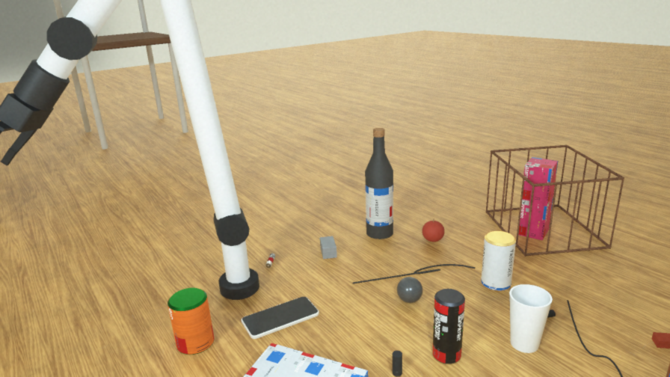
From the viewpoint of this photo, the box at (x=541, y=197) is 128.2 centimeters away.
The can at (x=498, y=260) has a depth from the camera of 108.4 centimeters.
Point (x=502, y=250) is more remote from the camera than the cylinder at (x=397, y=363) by 19.3 centimeters.
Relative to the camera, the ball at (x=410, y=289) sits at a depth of 106.0 centimeters.
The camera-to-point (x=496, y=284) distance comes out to 110.7 centimeters.
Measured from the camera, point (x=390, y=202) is 133.7 centimeters away.
